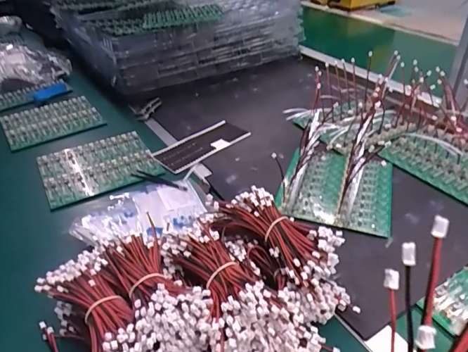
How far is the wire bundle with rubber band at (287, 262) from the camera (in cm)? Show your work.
Edge pixels: (208, 195), (336, 310)
Real span ≈ 21.6 cm
Span in the image = sqrt((336 - 208)^2 + (310 - 195)^2) = 172 px
Focal length ≈ 390 px
Distance = focal length * real span / span in the image = 390 * 21.6 / 172 = 49.0 cm
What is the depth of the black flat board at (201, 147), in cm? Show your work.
Edge pixels: (161, 165), (240, 127)
Real span ≈ 17.9 cm
Span in the image = sqrt((240 - 161)^2 + (165 - 127)^2) = 88 px
Distance = focal length * real span / span in the image = 390 * 17.9 / 88 = 79.3 cm
